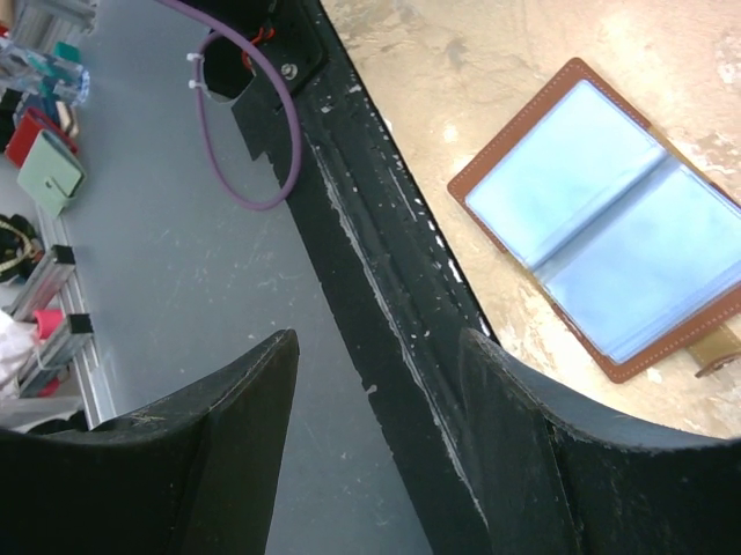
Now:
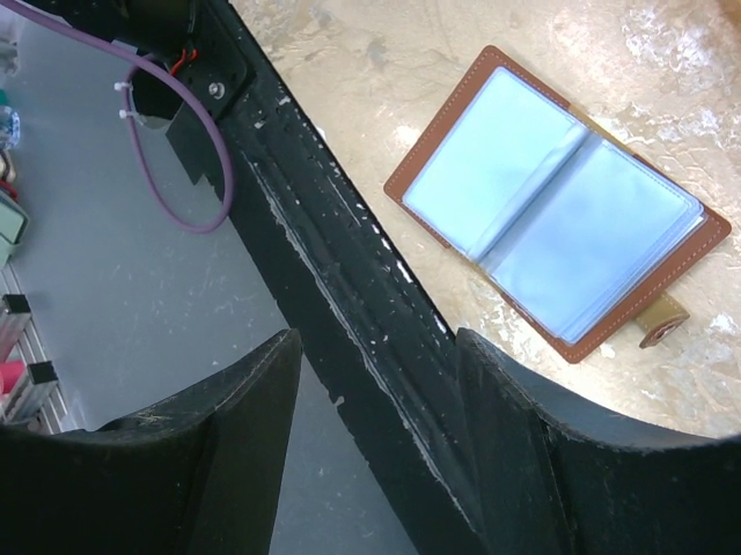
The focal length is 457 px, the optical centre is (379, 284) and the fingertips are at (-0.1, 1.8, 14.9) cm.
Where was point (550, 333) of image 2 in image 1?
[598, 350]
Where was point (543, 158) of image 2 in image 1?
[615, 177]
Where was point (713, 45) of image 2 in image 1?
out of view
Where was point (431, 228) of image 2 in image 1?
[490, 231]
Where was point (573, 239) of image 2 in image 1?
[635, 260]
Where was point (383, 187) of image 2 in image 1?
[447, 185]
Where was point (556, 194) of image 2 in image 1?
[623, 214]
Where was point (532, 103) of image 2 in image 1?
[612, 119]
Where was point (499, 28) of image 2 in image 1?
[586, 41]
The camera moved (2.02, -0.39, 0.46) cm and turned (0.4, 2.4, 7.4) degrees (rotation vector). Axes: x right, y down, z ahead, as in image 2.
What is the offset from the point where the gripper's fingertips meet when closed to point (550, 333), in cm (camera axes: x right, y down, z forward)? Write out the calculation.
Match in image 1: (598, 350)
Lens distortion: small
With the camera's turn undone = (598, 350) rotated by (-0.4, -2.4, -7.4) degrees = (582, 325)
Parallax in x = 582 - 550 = 32 px
Pixels from centre = 582 - 379 = 203 px
Depth = (focal length · move right - pixels from centre · move ahead) / parallax = (457 · 2.02 - 203 · 0.46) / 32 = (923.14 - 93.38) / 32 = 829.76 / 32 = 25.9 cm
Right of the camera = (x - centre x) · depth / focal length = (550 - 379) · 25.9 / 457 = 9.7 cm
Down from the camera = (y - centre y) · depth / focal length = (333 - 284) · 25.9 / 457 = 2.8 cm
From the fingertips = (right, down, depth) - fingertips = (9.7, 2.8, 25.9) - (-0.1, 1.8, 14.9) = (9.8, 1.0, 11.0) cm
Is that point where the fingertips would close? no
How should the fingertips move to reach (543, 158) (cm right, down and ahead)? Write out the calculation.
Match in image 1: (615, 177)
Lens distortion: small
With the camera's turn undone = (615, 177) rotated by (-0.4, -2.4, -7.4) degrees = (576, 155)
Parallax in x = 576 - 543 = 33 px
Pixels from centre = 576 - 379 = 197 px
Depth = (focal length · move right - pixels from centre · move ahead) / parallax = (457 · 2.02 - 197 · 0.46) / 33 = (923.14 - 90.62) / 33 = 832.52 / 33 = 25.2 cm
Right of the camera = (x - centre x) · depth / focal length = (543 - 379) · 25.2 / 457 = 9.0 cm
Down from the camera = (y - centre y) · depth / focal length = (158 - 284) · 25.2 / 457 = -6.9 cm
From the fingertips = (right, down, depth) - fingertips = (9.0, -6.9, 25.2) - (-0.1, 1.8, 14.9) = (9.1, -8.7, 10.3) cm
Is that point where the fingertips would close? no
